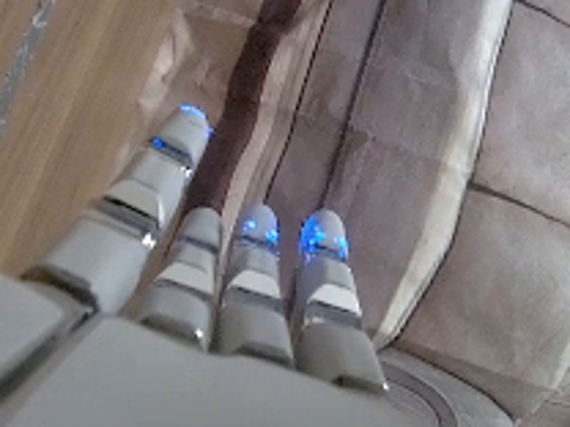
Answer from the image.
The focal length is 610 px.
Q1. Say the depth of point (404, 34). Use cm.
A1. 57 centimetres

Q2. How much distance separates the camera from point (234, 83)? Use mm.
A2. 576 millimetres

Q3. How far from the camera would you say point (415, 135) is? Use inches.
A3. 22 inches

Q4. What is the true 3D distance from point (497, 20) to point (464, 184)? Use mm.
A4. 158 millimetres

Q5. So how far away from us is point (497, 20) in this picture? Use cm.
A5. 58 centimetres

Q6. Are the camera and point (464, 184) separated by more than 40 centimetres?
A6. yes

